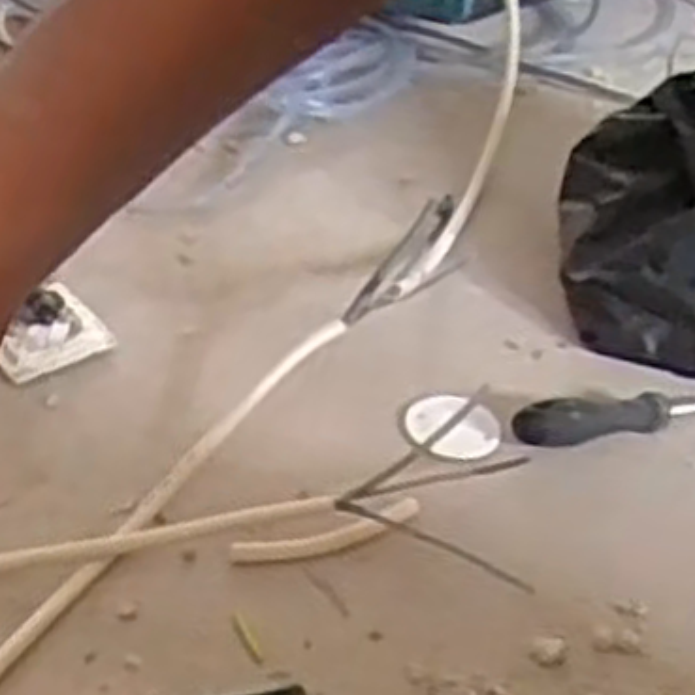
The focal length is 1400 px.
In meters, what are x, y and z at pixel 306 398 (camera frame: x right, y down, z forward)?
(-0.027, 0.033, 0.904)

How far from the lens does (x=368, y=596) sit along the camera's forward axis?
0.782m

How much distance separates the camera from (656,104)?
1040mm

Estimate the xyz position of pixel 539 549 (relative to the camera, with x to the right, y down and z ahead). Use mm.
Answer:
(111, 117, 831)

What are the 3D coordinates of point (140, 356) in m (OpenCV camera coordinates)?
(-0.142, 0.007, 0.948)

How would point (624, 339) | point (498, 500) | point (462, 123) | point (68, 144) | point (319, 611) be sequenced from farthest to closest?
point (462, 123) → point (624, 339) → point (498, 500) → point (319, 611) → point (68, 144)

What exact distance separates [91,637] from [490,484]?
0.261 meters

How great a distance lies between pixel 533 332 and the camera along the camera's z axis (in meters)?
0.994

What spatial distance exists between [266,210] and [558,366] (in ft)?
0.831

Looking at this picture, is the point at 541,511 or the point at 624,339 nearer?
the point at 541,511

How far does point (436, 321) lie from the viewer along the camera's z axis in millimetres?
983

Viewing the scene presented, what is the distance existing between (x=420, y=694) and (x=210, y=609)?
0.123 meters

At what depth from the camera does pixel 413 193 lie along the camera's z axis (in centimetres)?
113.1

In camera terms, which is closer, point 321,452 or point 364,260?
point 321,452

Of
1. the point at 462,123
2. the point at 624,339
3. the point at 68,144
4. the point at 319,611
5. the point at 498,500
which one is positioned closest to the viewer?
the point at 68,144

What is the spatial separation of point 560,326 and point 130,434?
0.326 metres

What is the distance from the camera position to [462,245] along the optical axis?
1.036 m

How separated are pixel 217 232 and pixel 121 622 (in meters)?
0.361

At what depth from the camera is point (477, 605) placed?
2.564 ft

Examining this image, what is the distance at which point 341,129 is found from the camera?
1173mm

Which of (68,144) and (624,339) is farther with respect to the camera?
(624,339)

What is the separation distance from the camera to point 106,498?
2.699 feet

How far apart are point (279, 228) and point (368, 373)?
173mm
